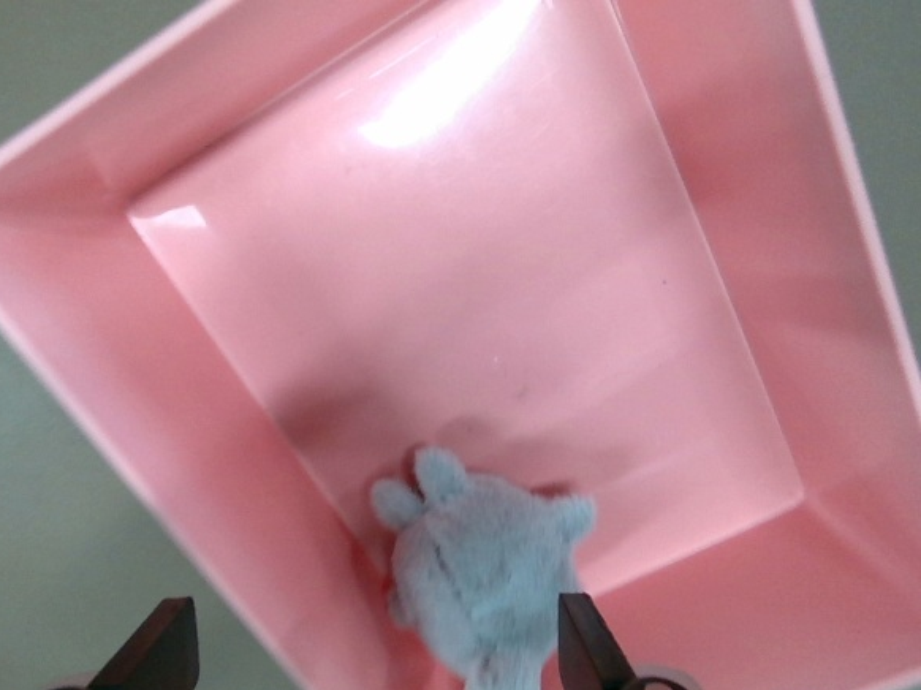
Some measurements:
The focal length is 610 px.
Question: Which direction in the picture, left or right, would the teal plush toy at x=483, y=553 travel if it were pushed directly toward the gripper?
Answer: Left

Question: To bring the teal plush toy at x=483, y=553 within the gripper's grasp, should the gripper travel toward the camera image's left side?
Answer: No

